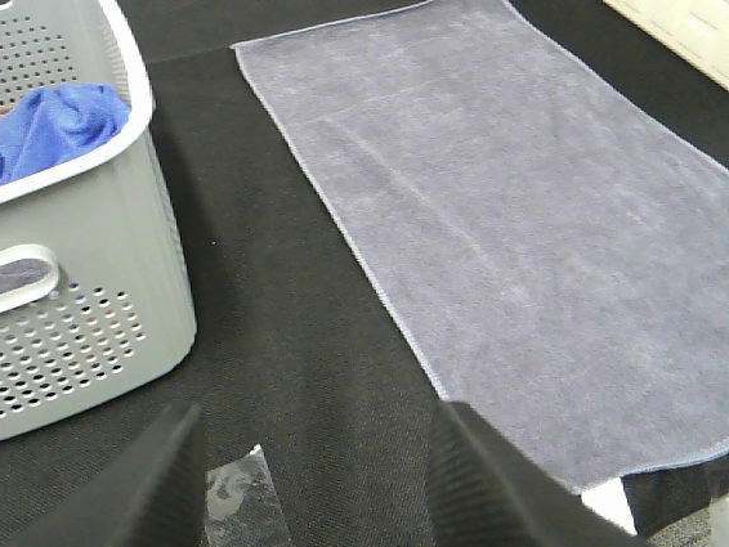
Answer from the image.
With depth held fixed, what translation aligns the gripper with the bright blue cloth at pixel (9, 135)? Answer: Left by 8.7 in, then up by 0.2 in
Would the bright blue cloth at pixel (9, 135) remain out ahead of the end effector after it moves 30 in forward? Return a boolean. Answer: False
